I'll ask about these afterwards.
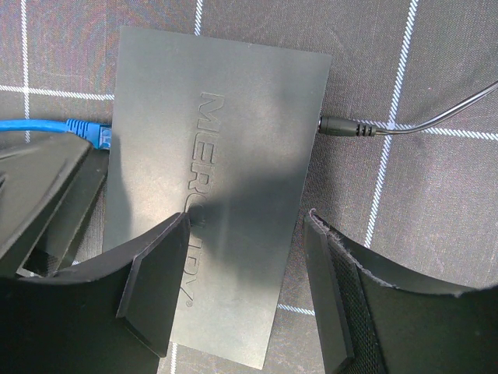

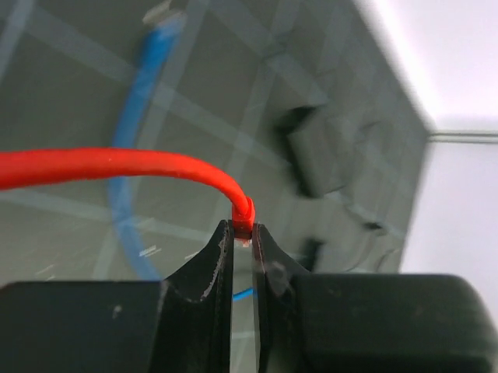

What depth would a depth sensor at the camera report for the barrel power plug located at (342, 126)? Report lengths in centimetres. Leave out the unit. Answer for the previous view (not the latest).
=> 14
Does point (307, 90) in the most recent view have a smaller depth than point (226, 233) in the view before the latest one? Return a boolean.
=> False
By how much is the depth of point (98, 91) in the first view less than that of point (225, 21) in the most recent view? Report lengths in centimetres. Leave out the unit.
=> 11
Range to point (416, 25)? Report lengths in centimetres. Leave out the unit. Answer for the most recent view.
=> 51
